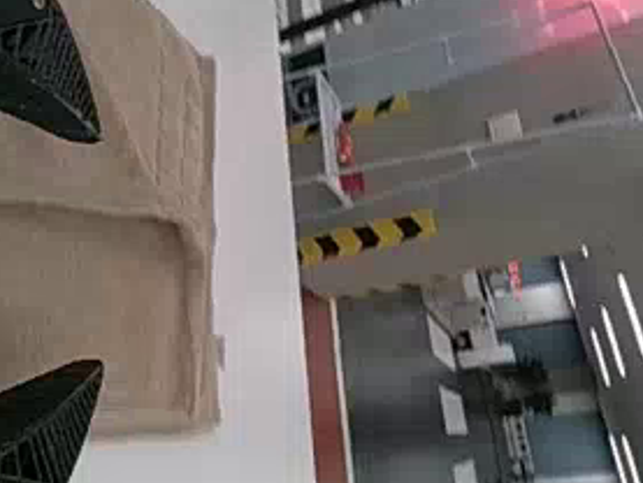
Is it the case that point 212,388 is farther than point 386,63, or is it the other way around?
point 386,63

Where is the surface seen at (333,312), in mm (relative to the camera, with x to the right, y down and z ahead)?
(64, 420, 2992)

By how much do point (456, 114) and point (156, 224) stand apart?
2056 mm

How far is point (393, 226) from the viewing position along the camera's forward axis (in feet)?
7.133

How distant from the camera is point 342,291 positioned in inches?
96.42

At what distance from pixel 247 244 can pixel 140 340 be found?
19.0 cm

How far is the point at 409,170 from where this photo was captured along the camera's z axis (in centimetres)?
219.0

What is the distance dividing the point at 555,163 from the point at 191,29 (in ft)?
6.292

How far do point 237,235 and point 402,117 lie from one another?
1.911 metres

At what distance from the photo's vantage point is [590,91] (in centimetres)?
210.3

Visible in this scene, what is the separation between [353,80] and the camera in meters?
2.419

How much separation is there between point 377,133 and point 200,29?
71.53 inches

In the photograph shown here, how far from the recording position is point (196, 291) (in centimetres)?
36.3

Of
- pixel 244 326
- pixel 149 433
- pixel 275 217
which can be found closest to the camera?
pixel 149 433

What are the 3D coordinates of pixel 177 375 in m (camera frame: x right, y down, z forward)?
(-0.097, 0.090, 0.331)

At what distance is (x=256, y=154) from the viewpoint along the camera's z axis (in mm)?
554

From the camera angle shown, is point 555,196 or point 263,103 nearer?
point 263,103

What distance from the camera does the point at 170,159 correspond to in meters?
0.383

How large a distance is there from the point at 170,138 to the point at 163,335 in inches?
6.15

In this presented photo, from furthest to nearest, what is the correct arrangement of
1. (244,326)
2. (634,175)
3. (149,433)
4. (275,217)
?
(634,175), (275,217), (244,326), (149,433)

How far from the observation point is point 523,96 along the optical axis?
2.160m

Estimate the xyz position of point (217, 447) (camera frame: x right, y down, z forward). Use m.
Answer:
(-0.077, 0.152, 0.365)
